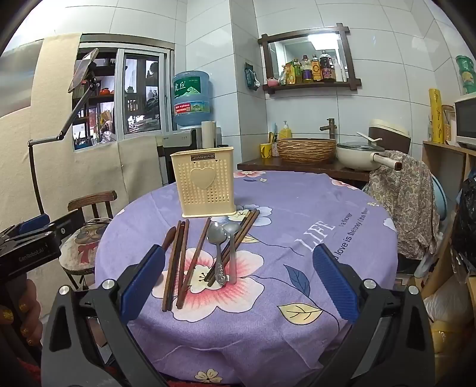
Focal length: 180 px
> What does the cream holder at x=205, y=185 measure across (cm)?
13
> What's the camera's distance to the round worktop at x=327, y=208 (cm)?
41
